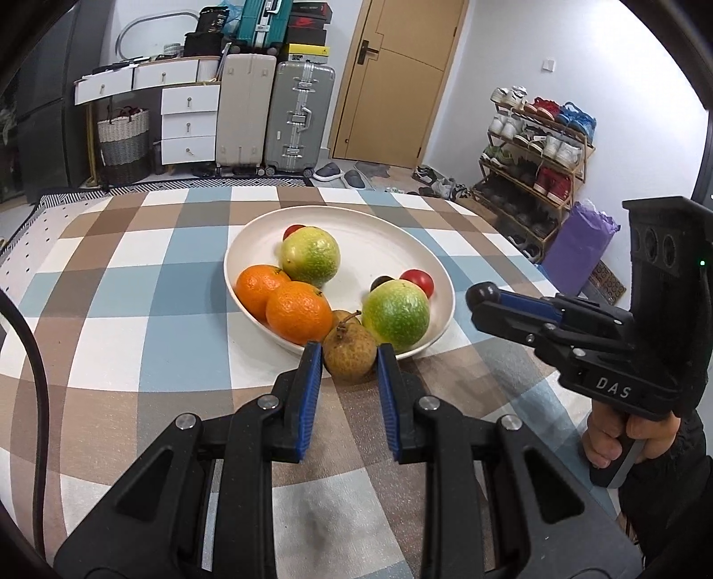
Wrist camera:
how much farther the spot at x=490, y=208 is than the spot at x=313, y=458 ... 53 in
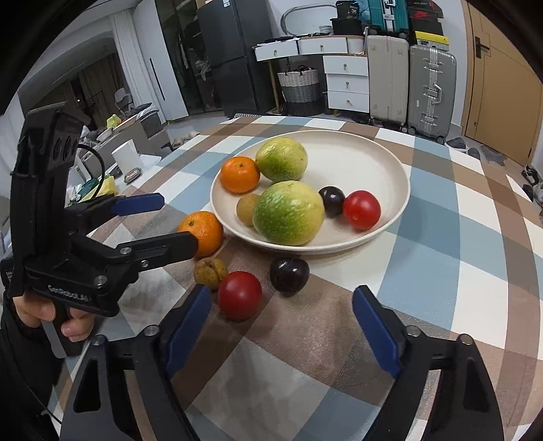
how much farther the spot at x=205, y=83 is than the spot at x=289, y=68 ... 12 in
